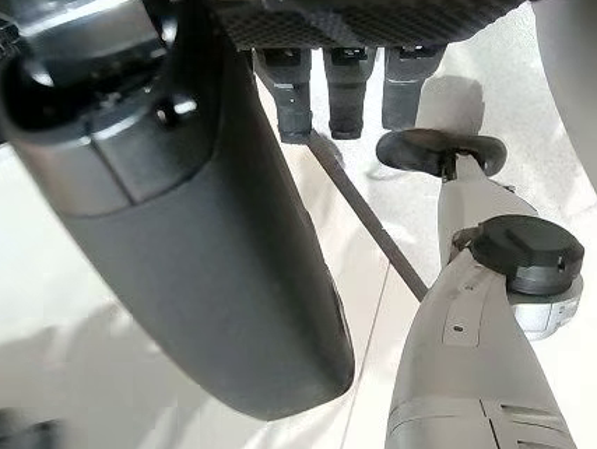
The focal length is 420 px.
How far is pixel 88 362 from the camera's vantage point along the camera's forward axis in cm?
32.2

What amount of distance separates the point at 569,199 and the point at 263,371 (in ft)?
2.42

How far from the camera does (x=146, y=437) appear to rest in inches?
12.96

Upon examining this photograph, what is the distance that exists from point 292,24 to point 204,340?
2.15 inches

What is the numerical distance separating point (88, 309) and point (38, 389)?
0.07 metres

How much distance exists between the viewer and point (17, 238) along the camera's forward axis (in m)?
0.32

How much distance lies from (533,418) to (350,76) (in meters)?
0.21

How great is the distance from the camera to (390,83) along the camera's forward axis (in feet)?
0.47

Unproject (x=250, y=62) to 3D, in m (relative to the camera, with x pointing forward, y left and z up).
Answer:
(0.125, 0.014, 0.048)

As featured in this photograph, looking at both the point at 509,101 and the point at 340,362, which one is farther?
the point at 509,101

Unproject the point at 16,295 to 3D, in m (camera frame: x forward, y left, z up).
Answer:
(0.305, 0.198, -0.050)

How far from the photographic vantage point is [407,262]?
844 millimetres

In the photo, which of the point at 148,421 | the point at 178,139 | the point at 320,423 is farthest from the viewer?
the point at 320,423

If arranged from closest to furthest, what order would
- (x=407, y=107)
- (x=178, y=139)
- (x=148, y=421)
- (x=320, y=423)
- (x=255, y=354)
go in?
1. (x=178, y=139)
2. (x=255, y=354)
3. (x=407, y=107)
4. (x=148, y=421)
5. (x=320, y=423)

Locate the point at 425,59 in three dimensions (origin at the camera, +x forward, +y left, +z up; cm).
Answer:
(12.3, -3.8, 4.9)

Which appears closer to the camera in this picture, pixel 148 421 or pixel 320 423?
pixel 148 421

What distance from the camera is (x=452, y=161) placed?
0.67m

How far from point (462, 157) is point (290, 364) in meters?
0.65

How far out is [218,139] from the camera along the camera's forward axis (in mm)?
51

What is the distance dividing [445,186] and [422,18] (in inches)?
19.21

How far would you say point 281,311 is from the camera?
0.222 ft

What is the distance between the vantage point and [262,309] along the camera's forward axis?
0.07m

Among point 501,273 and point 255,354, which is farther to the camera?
point 501,273
